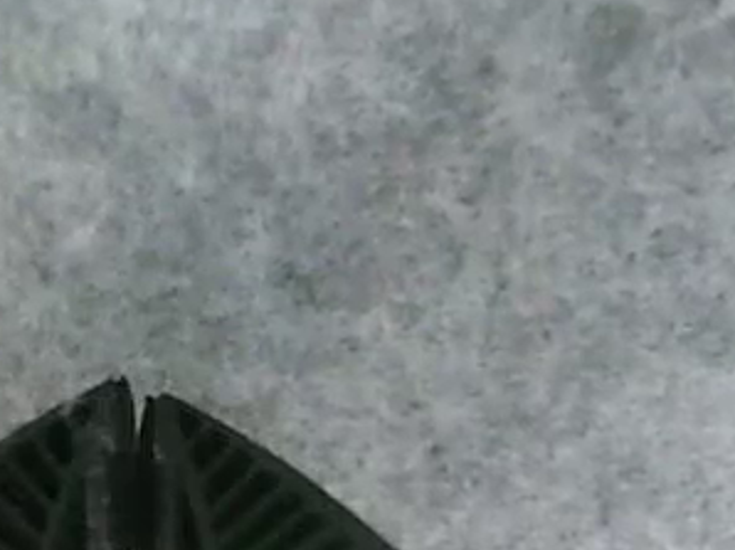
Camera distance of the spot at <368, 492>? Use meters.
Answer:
~0.139m
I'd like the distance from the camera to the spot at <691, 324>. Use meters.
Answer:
~0.138m
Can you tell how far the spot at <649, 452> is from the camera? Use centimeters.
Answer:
~14.4cm
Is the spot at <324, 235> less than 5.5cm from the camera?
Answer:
no
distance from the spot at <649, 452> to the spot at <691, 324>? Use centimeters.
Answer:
~1.7cm
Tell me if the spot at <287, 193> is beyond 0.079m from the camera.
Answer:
yes
